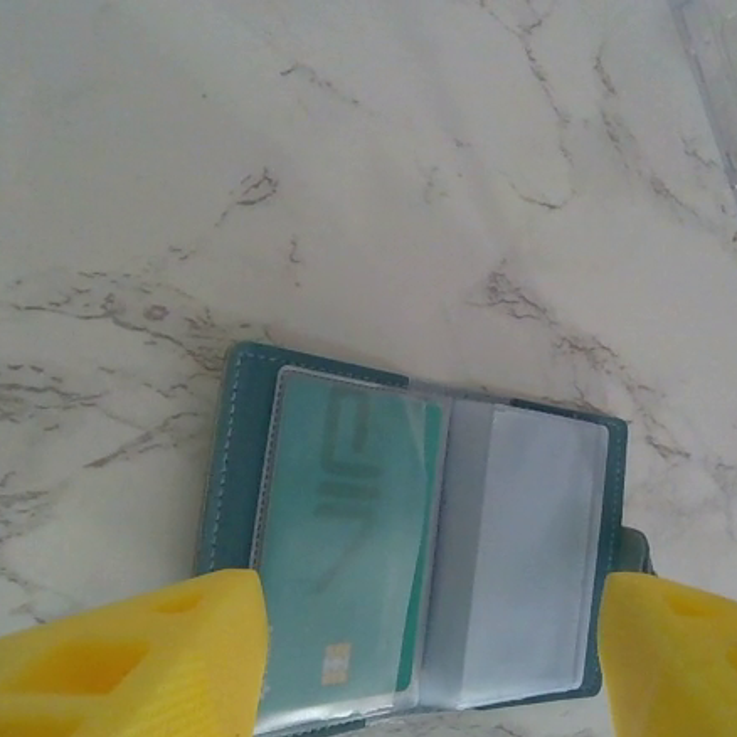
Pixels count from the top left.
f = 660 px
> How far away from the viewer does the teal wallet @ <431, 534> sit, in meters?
0.200
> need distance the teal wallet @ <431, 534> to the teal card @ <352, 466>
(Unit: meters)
0.037
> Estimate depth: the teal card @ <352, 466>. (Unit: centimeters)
18.0
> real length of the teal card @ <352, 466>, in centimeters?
9.1
